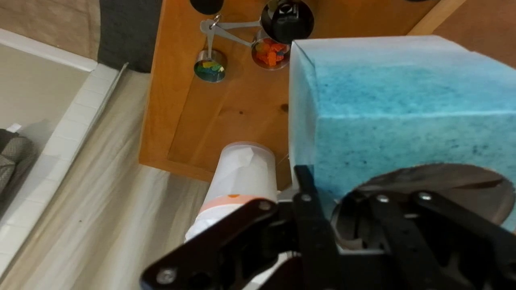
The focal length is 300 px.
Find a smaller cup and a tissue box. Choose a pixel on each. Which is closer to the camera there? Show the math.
Smaller cup: at (210, 65), depth: about 57.0 cm
Tissue box: at (445, 115), depth: about 12.4 cm
Comparison: 12.4 < 57.0
Closer: tissue box
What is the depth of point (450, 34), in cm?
50.7
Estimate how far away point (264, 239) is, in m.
0.121
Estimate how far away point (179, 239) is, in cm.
114.9
